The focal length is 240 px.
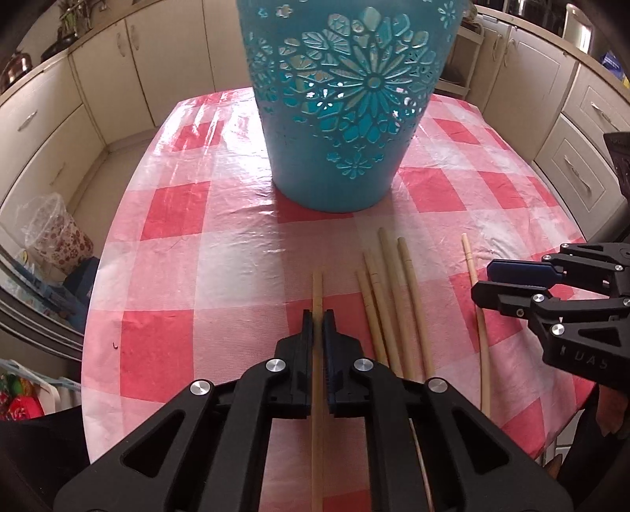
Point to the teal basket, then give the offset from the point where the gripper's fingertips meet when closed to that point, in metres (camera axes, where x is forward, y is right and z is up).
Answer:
[346, 99], offset (-0.036, 0.016, 0.107)

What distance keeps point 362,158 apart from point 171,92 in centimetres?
120.6

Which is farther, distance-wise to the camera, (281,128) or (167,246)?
(167,246)

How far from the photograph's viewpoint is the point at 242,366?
11.5 centimetres

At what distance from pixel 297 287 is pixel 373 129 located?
98mm

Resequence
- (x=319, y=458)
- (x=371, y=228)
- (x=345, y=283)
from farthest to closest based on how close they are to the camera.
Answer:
1. (x=371, y=228)
2. (x=345, y=283)
3. (x=319, y=458)

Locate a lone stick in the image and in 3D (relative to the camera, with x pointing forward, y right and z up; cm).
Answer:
(478, 315), at (13.2, 11.2, -4.0)

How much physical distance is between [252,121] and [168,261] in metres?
0.185

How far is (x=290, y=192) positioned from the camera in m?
0.170

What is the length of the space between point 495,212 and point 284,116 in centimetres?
20.7

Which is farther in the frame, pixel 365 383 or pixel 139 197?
pixel 139 197

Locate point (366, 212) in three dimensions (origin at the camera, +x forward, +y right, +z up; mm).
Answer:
(175, 40, 32)

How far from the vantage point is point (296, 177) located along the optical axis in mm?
153

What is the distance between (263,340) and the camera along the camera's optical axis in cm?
12.3

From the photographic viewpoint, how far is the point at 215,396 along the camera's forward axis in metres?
0.062

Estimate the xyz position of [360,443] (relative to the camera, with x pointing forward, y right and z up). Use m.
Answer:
(0.094, 0.024, -0.095)

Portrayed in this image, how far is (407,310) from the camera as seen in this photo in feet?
0.447

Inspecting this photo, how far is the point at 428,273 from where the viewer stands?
149 millimetres

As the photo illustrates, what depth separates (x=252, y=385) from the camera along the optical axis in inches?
2.52

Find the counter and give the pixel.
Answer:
(60, 64)
